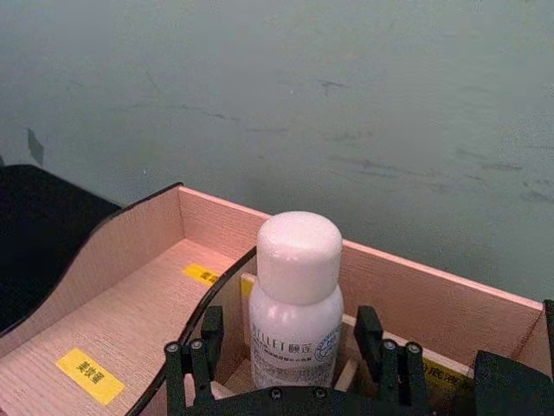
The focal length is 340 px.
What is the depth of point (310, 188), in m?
0.329
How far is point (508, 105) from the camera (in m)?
0.214
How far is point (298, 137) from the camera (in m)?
0.313
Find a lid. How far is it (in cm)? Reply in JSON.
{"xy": [299, 242], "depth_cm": 13.5}
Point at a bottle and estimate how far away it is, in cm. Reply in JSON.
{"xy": [297, 307], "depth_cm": 14.1}
